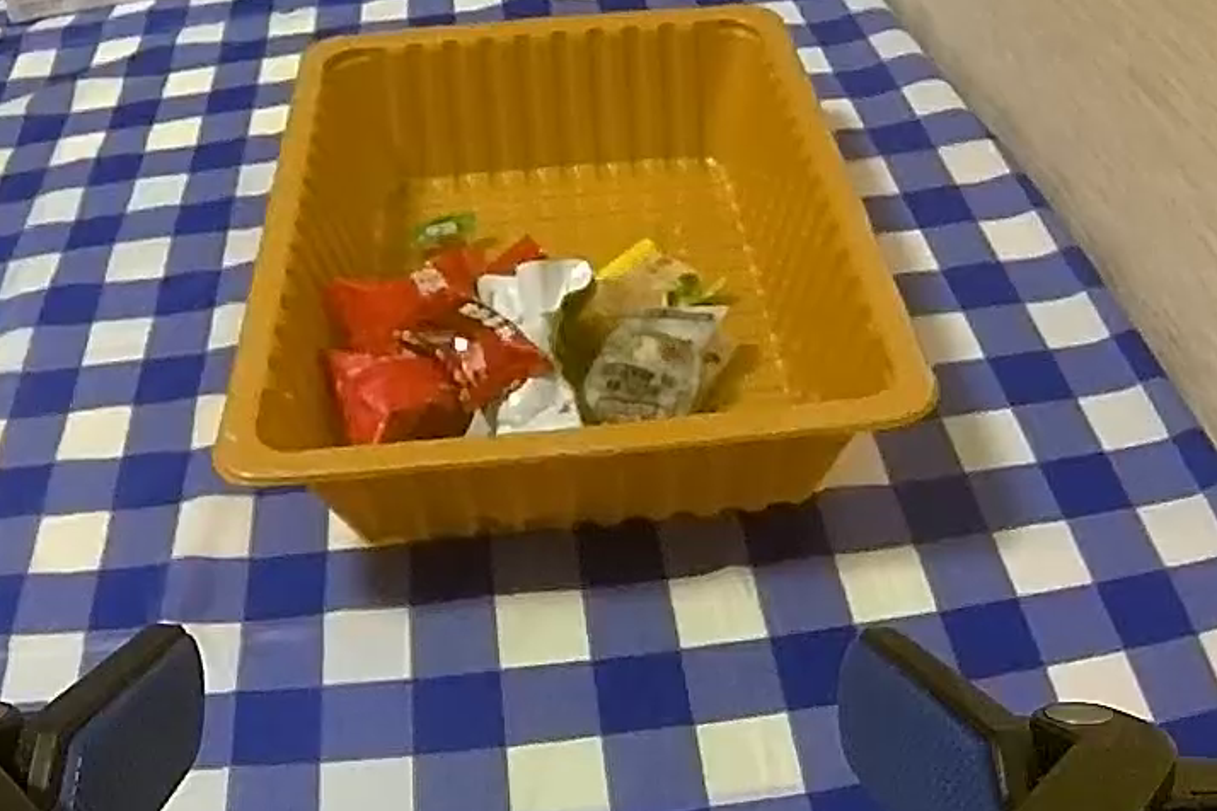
Edge to edge, the orange tray spans 22 cm.
Measured from the camera, the orange tray is 56 cm away.
